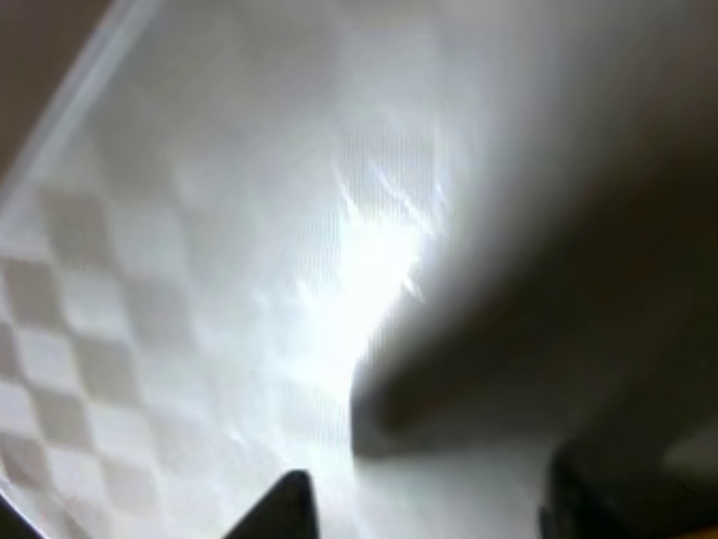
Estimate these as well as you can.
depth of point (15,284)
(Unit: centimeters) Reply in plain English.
The image puts point (15,284) at a depth of 11.8 cm.
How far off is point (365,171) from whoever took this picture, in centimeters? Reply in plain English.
Relative to the camera, point (365,171) sits at a depth of 8.7 cm.
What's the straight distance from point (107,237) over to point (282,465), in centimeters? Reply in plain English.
Point (107,237) and point (282,465) sit about 4.4 cm from each other.
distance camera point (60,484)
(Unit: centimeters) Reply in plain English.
Point (60,484) appears at a camera distance of 13.4 cm.
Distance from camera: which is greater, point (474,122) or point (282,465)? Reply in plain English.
Of the pair point (474,122) and point (282,465), the one farther out is point (282,465).
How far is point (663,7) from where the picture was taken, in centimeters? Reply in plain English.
The distance from the camera to point (663,7) is 6.9 cm.
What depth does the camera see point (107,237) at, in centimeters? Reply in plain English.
Point (107,237) is at a depth of 10.7 cm.
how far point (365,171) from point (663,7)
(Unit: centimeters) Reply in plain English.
The distance from point (365,171) to point (663,7) is 3.8 cm.
